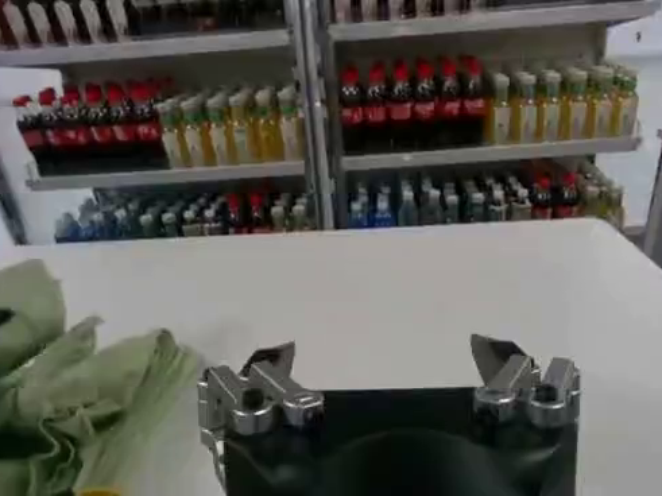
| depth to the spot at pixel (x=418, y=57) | 1468 mm |
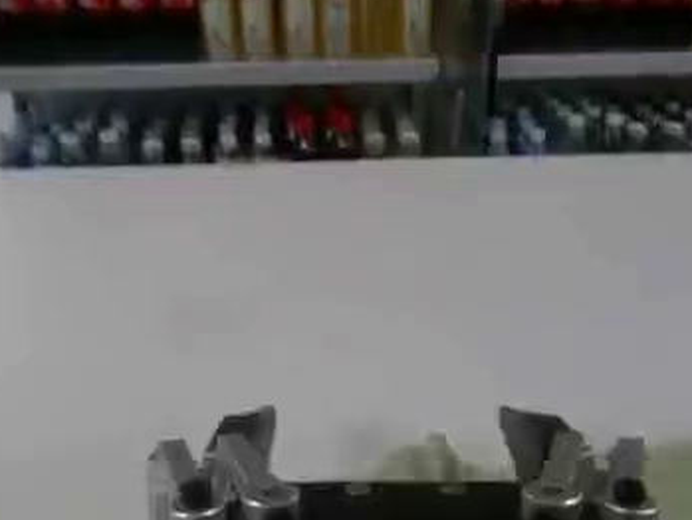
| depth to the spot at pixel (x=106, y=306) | 375 mm |
